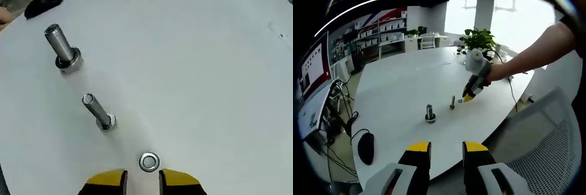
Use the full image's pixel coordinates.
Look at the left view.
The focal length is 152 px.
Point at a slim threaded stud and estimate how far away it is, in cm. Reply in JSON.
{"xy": [99, 111], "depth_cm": 12.8}
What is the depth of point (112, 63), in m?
0.193
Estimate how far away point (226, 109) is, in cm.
16.1
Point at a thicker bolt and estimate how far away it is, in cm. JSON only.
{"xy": [61, 46], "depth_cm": 15.2}
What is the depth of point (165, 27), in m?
0.217
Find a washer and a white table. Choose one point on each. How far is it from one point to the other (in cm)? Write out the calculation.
Washer: pixel (149, 162), depth ≈ 14.4 cm
White table: pixel (220, 61), depth ≈ 18.8 cm
Offset in the image plane ≈ 16.2 cm
Depth offset = 18.8 − 14.4 = 4.4 cm
Total distance = √(offset in the image plane² + depth offset²) = √(16.2² + 4.4²) = 16.8 cm
